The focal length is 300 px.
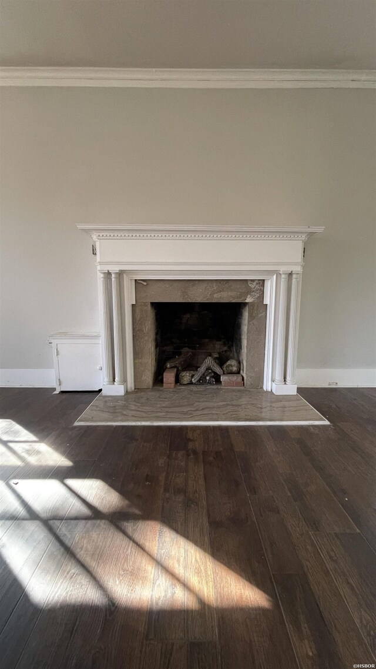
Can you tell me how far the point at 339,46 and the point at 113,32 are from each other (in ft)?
5.94

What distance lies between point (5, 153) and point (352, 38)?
3.13 metres

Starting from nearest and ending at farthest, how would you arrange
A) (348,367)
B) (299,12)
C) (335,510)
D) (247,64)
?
1. (335,510)
2. (299,12)
3. (247,64)
4. (348,367)

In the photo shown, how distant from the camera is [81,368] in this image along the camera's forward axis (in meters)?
3.05

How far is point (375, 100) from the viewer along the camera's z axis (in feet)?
9.35

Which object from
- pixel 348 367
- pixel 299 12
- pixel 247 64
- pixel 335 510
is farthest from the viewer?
pixel 348 367

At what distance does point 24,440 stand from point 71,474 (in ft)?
2.05

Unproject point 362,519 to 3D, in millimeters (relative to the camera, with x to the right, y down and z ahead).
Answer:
(813, 865, 1416)

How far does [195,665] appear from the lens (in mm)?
877

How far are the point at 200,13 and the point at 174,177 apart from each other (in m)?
1.10

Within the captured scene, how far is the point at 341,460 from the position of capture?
6.20 ft

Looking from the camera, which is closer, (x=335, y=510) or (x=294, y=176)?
(x=335, y=510)

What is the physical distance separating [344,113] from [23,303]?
3.63 m

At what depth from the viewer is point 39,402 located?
282 cm

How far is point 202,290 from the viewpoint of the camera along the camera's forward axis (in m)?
2.90

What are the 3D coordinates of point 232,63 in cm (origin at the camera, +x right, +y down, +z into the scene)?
(39, -235, 262)

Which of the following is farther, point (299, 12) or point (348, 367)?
point (348, 367)

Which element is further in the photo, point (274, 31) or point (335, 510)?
point (274, 31)

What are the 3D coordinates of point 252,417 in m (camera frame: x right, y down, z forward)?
(0.52, 0.66, 2.44)

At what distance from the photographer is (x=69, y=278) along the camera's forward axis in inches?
121

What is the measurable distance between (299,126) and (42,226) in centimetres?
265

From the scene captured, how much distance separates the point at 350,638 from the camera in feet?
3.10

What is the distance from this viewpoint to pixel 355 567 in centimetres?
118
